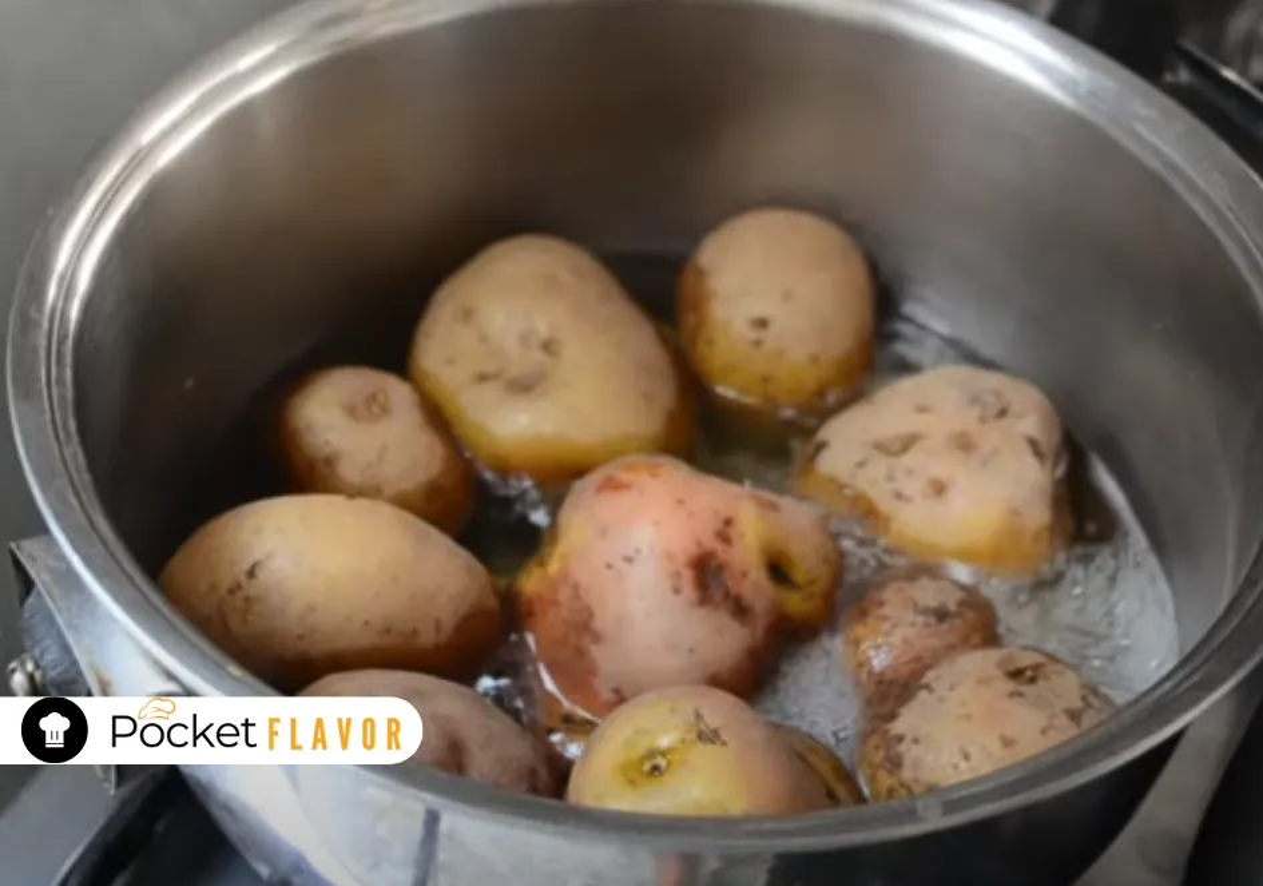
[INFO] depth of the potato @ [333, 591]: 0.53 meters
[INFO] the red-skinned potato @ [670, 584] width, estimated: 0.05 meters
[INFO] the potato @ [333, 591] tip-to-tip length: 0.08 meters
